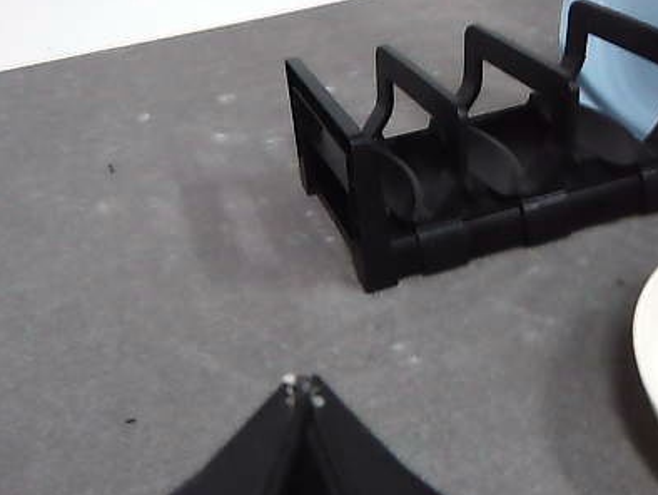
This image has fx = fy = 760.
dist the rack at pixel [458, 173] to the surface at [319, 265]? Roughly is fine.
About 8 centimetres
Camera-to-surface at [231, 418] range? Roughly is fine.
About 30 centimetres
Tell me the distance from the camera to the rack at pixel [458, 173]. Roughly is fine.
About 36 centimetres
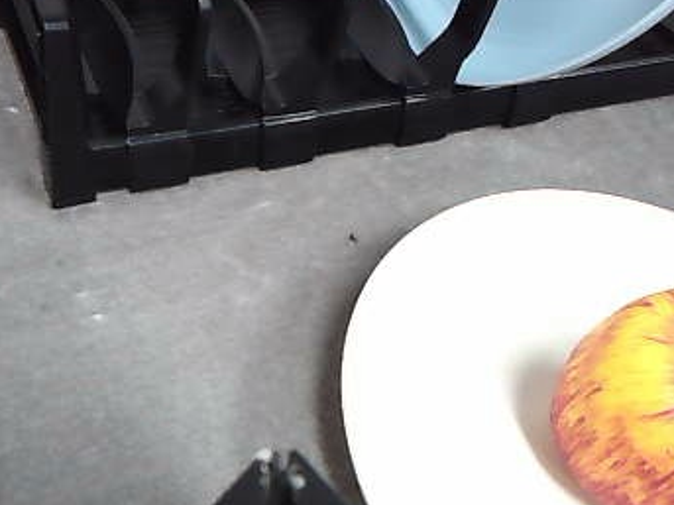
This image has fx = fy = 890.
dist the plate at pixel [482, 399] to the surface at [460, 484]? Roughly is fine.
About 3 centimetres
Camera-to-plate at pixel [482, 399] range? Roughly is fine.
About 30 centimetres
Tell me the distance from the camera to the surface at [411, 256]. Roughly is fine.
About 31 centimetres
